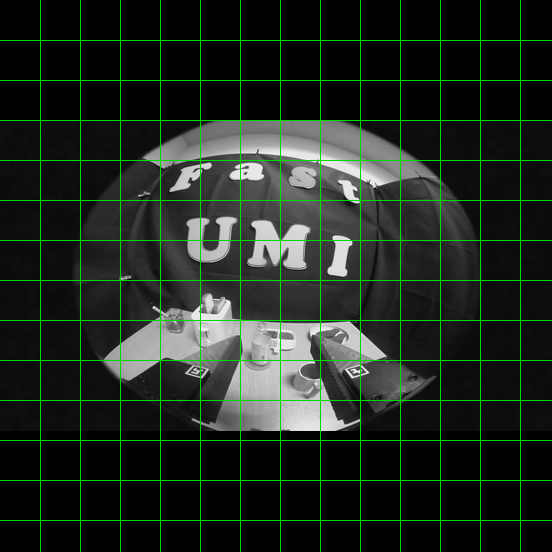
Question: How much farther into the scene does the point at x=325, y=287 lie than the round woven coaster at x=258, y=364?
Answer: 49.8cm

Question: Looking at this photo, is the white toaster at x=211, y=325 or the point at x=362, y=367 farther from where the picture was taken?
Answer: The white toaster at x=211, y=325

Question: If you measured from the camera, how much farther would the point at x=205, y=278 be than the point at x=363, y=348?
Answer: 25.5cm

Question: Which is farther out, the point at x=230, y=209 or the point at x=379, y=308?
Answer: The point at x=379, y=308

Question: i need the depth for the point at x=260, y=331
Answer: 35.9cm

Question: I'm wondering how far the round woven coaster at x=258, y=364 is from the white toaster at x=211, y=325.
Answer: 21.4cm

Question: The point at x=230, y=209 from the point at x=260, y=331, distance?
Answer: 75.5cm

